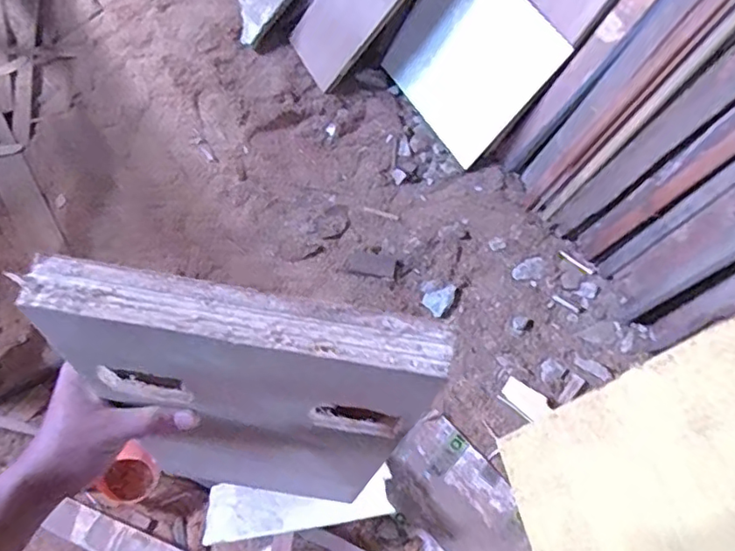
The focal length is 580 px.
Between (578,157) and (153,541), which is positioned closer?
(153,541)

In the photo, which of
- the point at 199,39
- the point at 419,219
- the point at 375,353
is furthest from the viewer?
the point at 199,39

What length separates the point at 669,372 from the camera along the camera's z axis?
1063 mm

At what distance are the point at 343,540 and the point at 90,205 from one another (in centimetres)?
124.5

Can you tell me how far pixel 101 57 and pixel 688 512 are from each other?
215.3cm

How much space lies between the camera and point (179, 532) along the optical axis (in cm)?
135.3

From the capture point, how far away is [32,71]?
1.990m

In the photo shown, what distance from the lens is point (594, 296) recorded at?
1.635m

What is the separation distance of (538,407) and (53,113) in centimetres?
179.4

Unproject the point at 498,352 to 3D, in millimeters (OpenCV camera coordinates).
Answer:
(357, 209, 1590)

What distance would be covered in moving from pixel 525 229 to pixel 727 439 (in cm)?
90.4

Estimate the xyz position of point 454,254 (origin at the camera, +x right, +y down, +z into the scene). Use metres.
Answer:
(0.261, -0.062, 1.741)

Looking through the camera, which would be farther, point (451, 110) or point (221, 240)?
point (451, 110)

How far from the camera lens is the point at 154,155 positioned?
185.5 centimetres

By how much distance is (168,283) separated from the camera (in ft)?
1.008

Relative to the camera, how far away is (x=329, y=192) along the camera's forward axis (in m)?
1.855

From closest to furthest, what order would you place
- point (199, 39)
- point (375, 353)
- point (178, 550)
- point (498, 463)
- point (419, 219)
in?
point (375, 353) < point (178, 550) < point (498, 463) < point (419, 219) < point (199, 39)

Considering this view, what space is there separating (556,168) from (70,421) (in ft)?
5.116

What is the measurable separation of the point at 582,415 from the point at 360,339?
1045 millimetres

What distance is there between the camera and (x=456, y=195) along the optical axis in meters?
1.868

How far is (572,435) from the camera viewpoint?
1235mm

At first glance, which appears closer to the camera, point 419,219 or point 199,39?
point 419,219

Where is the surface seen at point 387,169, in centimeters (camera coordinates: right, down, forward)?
(6.4, -35.0, 190.4)
